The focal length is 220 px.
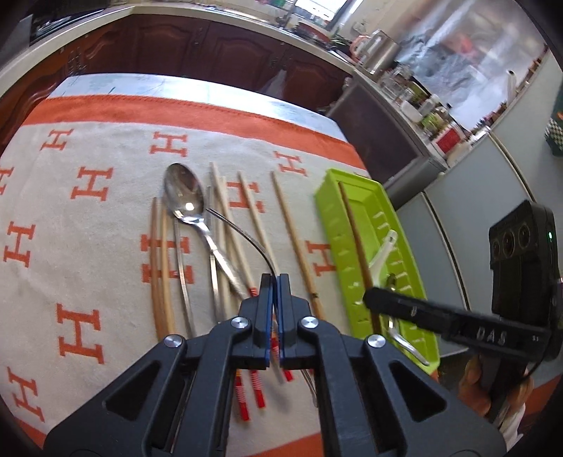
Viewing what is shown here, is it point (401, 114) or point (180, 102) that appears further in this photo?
point (401, 114)

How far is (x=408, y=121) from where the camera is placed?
65.4cm

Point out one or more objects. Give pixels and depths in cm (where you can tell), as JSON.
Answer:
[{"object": "orange-and-cream cloth", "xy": [106, 148], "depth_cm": 18.8}, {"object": "green tray", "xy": [352, 181], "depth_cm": 30.0}, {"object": "metal fork", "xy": [243, 236]}, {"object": "large metal spoon", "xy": [185, 197], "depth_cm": 19.1}]

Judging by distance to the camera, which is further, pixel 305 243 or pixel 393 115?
pixel 393 115

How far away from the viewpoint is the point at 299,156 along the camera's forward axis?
1.103 ft

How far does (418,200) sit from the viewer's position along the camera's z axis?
619mm

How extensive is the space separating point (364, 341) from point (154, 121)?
0.32 meters

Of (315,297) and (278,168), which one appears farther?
(278,168)

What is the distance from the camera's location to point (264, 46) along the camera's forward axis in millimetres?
706

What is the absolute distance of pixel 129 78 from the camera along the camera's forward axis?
10.71 inches

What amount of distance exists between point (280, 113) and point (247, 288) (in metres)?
0.35

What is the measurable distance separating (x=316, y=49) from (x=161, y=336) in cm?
110.2

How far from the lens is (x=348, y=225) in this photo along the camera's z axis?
232 millimetres

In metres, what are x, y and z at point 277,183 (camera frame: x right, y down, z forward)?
(0.002, -0.048, 0.274)

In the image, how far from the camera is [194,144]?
251 mm

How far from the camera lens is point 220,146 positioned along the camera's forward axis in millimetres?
270

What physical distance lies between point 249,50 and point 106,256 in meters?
0.96

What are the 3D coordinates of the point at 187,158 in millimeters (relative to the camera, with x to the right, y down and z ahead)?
(-106, -74, 235)
